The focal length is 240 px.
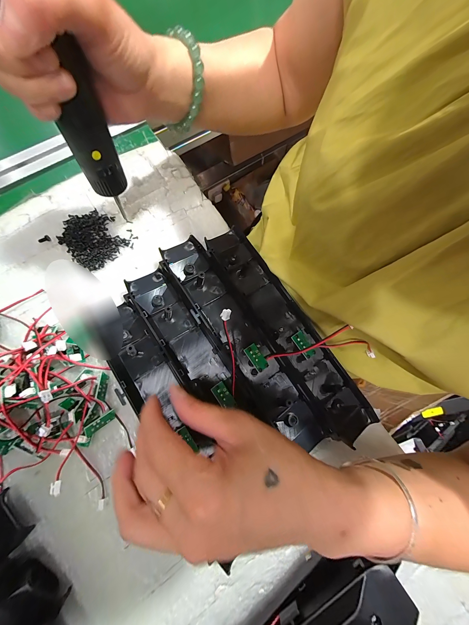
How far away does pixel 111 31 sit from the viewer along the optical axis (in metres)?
0.138

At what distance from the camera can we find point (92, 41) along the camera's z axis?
0.449 ft

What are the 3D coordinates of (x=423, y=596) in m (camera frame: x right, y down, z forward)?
(0.197, 0.296, 0.245)

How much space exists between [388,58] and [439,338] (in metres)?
0.154

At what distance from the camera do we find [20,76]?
0.136 metres

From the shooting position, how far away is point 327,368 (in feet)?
0.900

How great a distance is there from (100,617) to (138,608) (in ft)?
0.113

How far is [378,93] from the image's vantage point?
0.412 feet

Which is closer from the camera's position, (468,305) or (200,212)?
(468,305)

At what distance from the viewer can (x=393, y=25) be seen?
0.116 m

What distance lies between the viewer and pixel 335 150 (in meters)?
0.148

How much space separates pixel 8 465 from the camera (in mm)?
235

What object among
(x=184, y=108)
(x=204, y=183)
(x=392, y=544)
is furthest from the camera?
(x=204, y=183)

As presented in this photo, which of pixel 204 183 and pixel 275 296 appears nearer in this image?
pixel 275 296

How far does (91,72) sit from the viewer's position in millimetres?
162

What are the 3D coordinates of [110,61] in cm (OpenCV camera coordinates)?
(-7.8, -15.9, 15.0)

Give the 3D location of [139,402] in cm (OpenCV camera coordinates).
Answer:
(-10.2, 9.6, 25.4)

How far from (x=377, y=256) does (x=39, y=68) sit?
229mm

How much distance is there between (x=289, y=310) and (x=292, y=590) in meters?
0.265

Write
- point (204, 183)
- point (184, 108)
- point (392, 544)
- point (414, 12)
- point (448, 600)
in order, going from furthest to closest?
point (204, 183)
point (448, 600)
point (184, 108)
point (392, 544)
point (414, 12)

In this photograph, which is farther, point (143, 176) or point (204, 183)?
point (204, 183)

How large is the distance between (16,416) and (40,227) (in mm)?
217

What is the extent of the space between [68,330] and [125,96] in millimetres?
214
